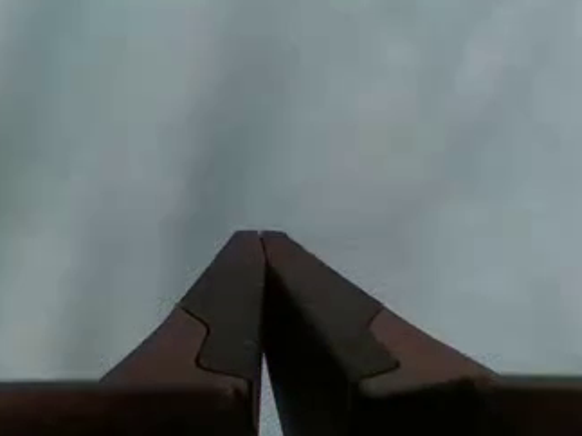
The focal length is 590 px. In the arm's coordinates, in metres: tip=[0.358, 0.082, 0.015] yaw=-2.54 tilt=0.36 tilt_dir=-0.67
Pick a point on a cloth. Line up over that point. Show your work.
Cloth: pixel (263, 202)
Where the gripper would land: (271, 243)
Offset right in the image ≈ -0.002 m
Offset up in the image ≈ 0.010 m
Image right, in the arm's axes = (cos(yaw), sin(yaw)) = (cos(-2.54), sin(-2.54)) = (-0.824, -0.566)
Image up, in the arm's axes = (-sin(yaw), cos(yaw)) = (0.566, -0.824)
Move = offset right * image right + offset up * image up = -0.002 * (-0.824, -0.566) + 0.010 * (0.566, -0.824) = (0.007, -0.007) m
Target = tip + move = (0.358, 0.082) + (0.007, -0.007) = (0.365, 0.075) m
Distance to move = sqrt(0.007^2 + (-0.007)^2) = 0.010 m
Lined up before moving (within 0.02 m)? 0.010 < 0.02, so yes
